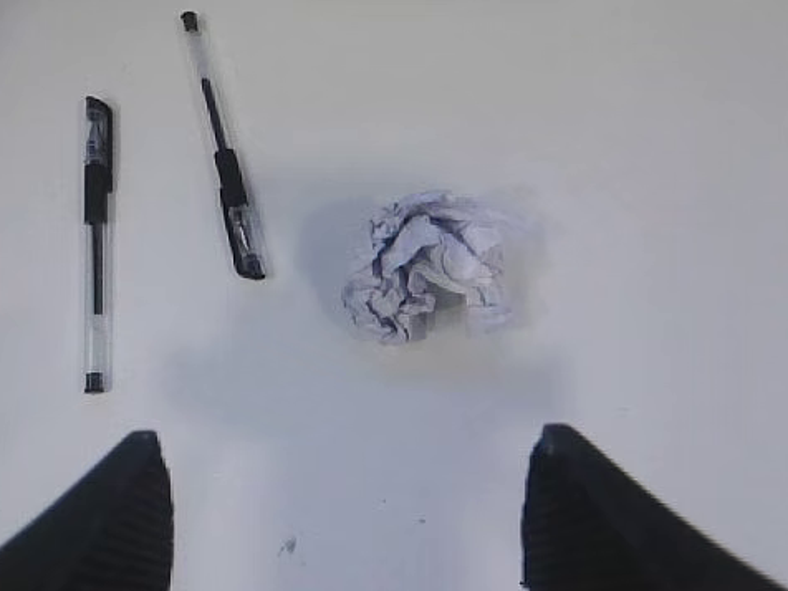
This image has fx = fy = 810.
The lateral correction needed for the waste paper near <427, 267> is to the right.
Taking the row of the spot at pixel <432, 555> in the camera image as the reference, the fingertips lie above it.
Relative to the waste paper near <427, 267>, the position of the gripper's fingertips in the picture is lower.
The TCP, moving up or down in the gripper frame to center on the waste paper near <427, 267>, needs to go 5.5 centimetres down.
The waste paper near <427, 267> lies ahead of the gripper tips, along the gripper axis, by 19.5 centimetres.
